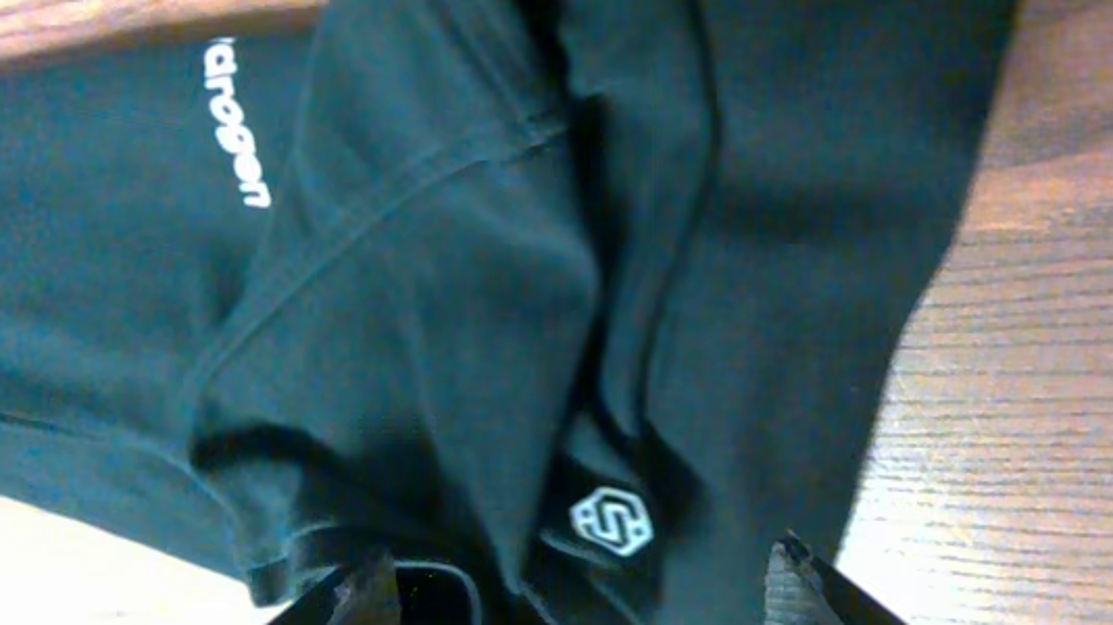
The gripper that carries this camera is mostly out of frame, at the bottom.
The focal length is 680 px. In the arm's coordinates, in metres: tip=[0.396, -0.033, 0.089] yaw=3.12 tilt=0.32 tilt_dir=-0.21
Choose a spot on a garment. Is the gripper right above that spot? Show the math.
Garment: at (511, 361)
Where the gripper would land: (691, 358)
Error right in the image: about -0.048 m
Error up in the image: about -0.004 m
Image right, in the arm's axes = (cos(yaw), sin(yaw)) = (cos(3.12), sin(3.12)) = (-1.000, 0.022)
Image up, in the arm's axes = (-sin(yaw), cos(yaw)) = (-0.022, -1.000)
Move = error right * image right + error up * image up = -0.048 * (-1.000, 0.022) + (-0.004) * (-0.022, -1.000) = (0.048, 0.003) m
New position = tip + move = (0.396, -0.033) + (0.048, 0.003) = (0.444, -0.030) m
Length of the move = sqrt(0.048^2 + 0.003^2) = 0.048 m
Lined up (within 0.02 m)? 0.048 >= 0.02, so no
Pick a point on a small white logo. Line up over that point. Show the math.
Small white logo: at (609, 517)
Where the gripper would land: (691, 358)
Error right in the image: about -0.019 m
Error up in the image: about -0.049 m
Image right, in the arm's axes = (cos(yaw), sin(yaw)) = (cos(3.12), sin(3.12)) = (-1.000, 0.022)
Image up, in the arm's axes = (-sin(yaw), cos(yaw)) = (-0.022, -1.000)
Move = error right * image right + error up * image up = -0.019 * (-1.000, 0.022) + (-0.049) * (-0.022, -1.000) = (0.020, 0.049) m
New position = tip + move = (0.396, -0.033) + (0.020, 0.049) = (0.416, 0.016) m
Length of the move = sqrt(0.020^2 + 0.049^2) = 0.053 m
Lined up already (within 0.02 m)? 0.053 >= 0.02, so no
